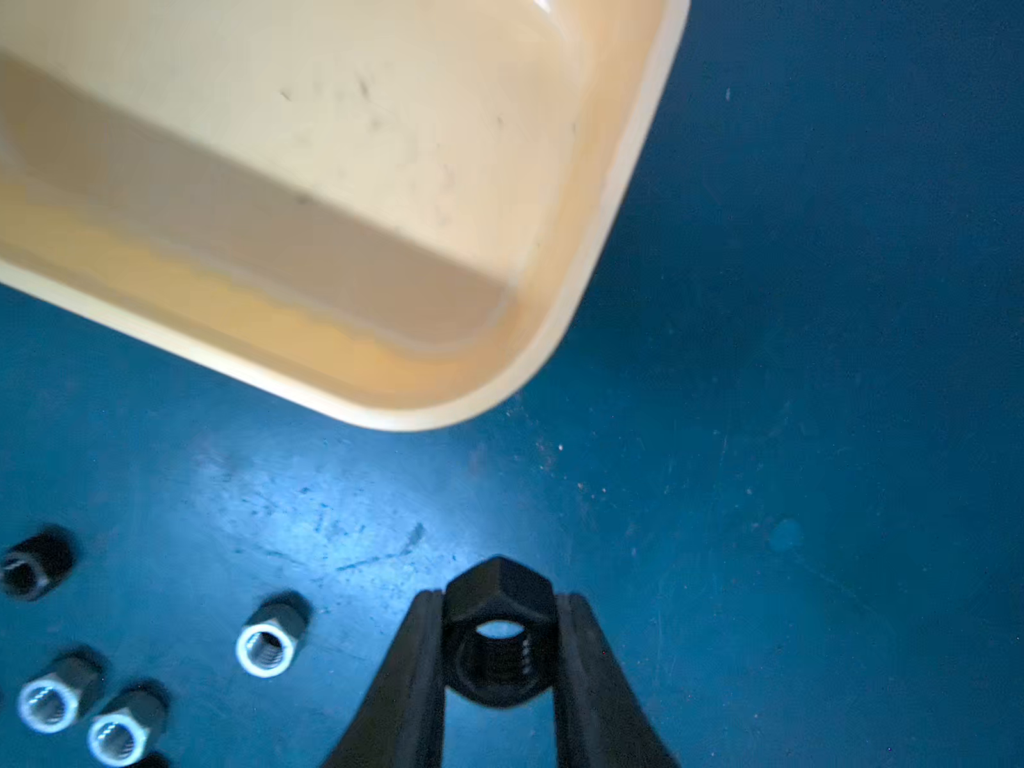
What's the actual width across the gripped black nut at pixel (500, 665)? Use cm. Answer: Approx. 2.2 centimeters
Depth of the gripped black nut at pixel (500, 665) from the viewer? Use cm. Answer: Approx. 8.6 centimeters
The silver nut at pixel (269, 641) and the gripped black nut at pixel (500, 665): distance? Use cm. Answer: Approx. 15.7 centimeters
